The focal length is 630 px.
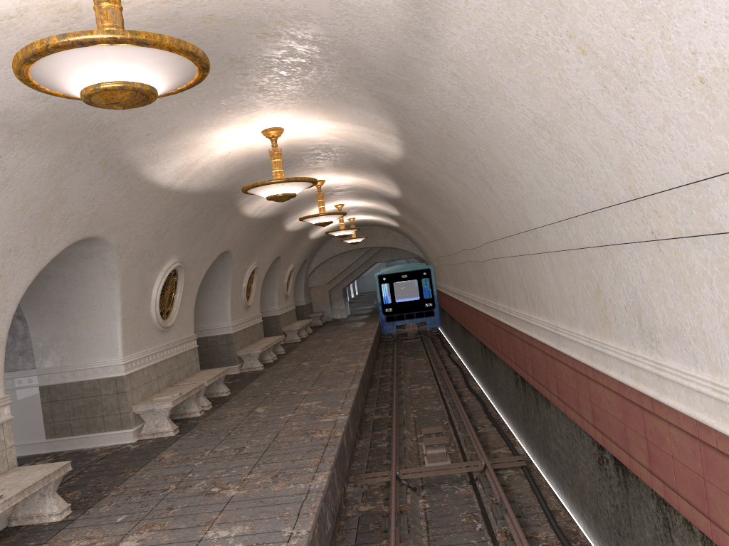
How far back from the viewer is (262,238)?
52.6 feet

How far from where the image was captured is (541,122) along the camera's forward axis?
12.9ft

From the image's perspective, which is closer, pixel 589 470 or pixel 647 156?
pixel 647 156

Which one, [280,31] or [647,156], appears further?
[280,31]

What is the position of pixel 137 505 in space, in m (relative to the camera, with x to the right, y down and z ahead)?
(-2.24, 2.30, 6.24)

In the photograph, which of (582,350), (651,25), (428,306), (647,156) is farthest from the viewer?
(428,306)

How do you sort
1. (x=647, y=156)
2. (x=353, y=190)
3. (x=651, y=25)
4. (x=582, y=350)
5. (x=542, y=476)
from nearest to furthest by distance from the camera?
(x=651, y=25)
(x=647, y=156)
(x=582, y=350)
(x=542, y=476)
(x=353, y=190)

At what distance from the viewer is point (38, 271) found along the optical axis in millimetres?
6746

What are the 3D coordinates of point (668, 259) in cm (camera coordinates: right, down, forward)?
(158, -7, 329)

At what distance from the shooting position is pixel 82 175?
6.53 meters

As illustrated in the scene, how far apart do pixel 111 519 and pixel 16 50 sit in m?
4.16

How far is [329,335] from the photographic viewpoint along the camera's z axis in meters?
21.9

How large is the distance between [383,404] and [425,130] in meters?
8.90

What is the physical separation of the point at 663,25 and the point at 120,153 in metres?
5.85

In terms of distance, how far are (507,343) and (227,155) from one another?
16.2ft

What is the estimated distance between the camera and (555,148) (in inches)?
159

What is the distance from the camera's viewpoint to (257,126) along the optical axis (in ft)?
26.2

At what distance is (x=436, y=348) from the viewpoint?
2198 centimetres

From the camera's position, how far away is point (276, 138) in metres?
8.29

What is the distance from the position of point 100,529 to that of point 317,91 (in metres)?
4.68

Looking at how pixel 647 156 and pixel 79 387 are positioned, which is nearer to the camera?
pixel 647 156

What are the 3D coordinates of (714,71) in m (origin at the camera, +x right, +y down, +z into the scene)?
(1.20, -0.69, 2.16)

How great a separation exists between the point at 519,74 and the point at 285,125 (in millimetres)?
4961
